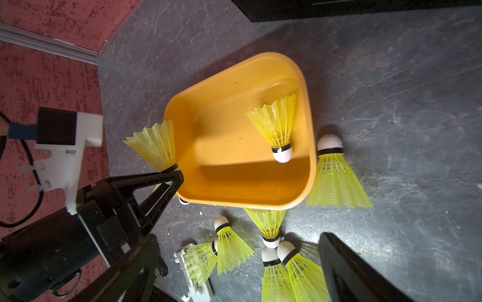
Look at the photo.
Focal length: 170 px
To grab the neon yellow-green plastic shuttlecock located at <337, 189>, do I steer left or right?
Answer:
Right
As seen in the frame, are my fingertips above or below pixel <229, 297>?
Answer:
Above
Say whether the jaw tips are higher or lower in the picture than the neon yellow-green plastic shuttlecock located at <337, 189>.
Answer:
Lower
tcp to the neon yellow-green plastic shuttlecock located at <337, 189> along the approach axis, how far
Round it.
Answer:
7 cm
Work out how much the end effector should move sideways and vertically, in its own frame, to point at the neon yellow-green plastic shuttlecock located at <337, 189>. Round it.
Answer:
Right 10 cm, down 2 cm
